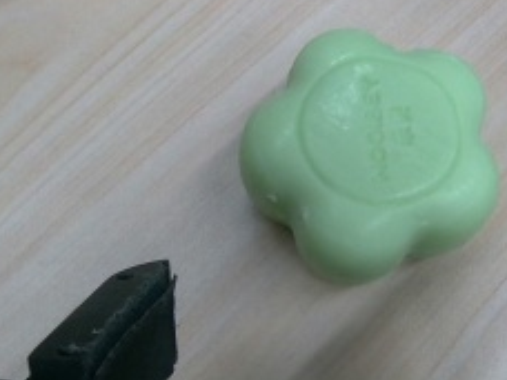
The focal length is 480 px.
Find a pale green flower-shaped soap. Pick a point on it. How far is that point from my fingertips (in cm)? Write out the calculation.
Where the fingertips would meet: at (345, 292), depth ≈ 11.4 cm
Pale green flower-shaped soap: at (368, 163), depth ≈ 11.0 cm
Forward = object depth - fingertip depth = 11.0 - 11.4 = -0.4 cm
Right of the fingertips ≈ 0.5 cm
Down from the fingertips ≈ -3.0 cm
Straight-line distance = sqrt(forward^2 + right^2 + down^2) = sqrt((-0.4)^2 + 0.5^2 + (-3.0)^2) = 3.1 cm
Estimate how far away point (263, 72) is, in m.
0.155
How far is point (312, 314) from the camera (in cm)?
13.8
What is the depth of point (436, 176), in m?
0.110
